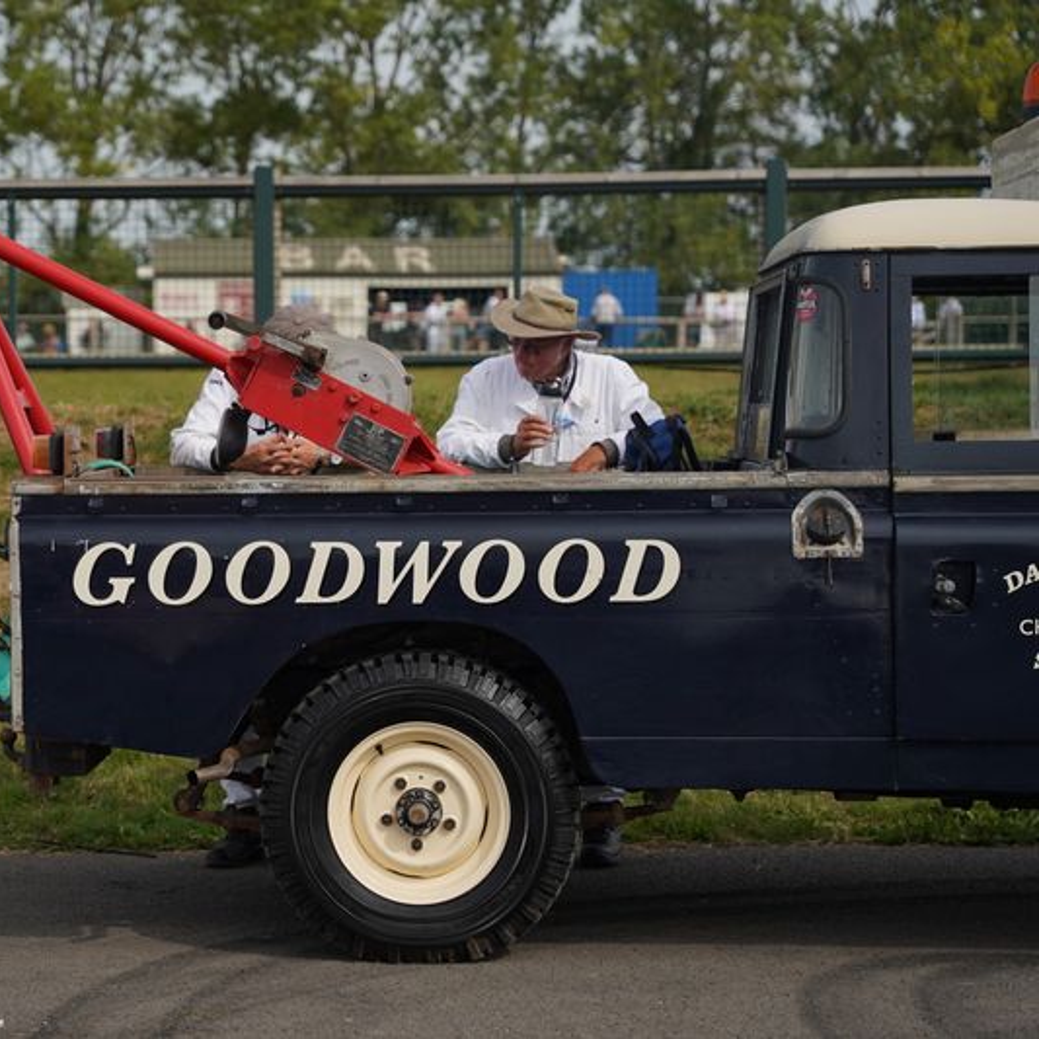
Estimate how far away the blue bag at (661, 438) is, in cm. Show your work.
Edges: (622, 464), (701, 464)
Actual size ≈ 27.8 cm
Size in pixels = 701 − 622 = 79 px
Focal length ≈ 2170 px
Depth = focal length × actual size / size in pixels = 2170 × 27.8 / 79 = 763.6 cm
